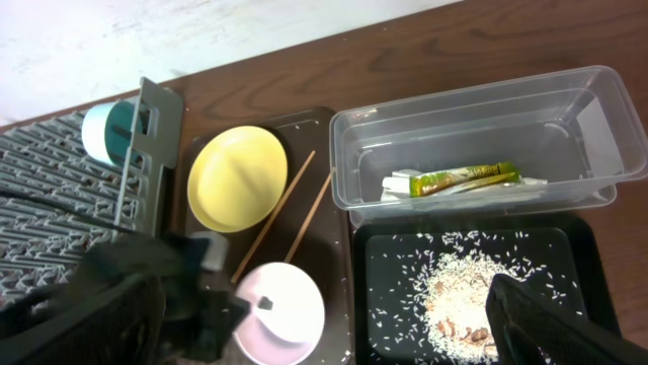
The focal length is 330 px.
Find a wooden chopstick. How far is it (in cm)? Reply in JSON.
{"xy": [322, 191], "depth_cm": 50.9}
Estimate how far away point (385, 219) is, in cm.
46.3
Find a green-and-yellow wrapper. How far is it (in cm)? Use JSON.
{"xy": [430, 183], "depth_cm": 42.6}
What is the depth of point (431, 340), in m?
0.40
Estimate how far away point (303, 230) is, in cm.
49.4
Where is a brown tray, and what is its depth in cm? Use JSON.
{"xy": [300, 128], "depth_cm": 55.9}
